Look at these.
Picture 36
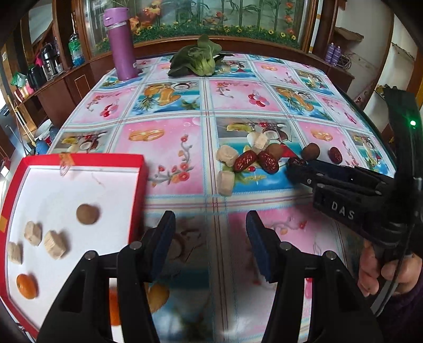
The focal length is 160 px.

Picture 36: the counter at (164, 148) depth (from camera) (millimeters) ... 198
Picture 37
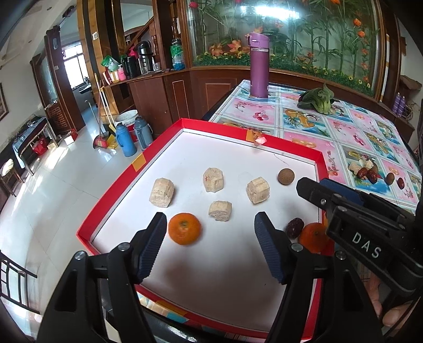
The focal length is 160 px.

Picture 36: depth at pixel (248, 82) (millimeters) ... 320
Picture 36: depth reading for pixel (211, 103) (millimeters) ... 258
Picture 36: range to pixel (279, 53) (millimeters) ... 920
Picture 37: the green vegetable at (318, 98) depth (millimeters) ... 355
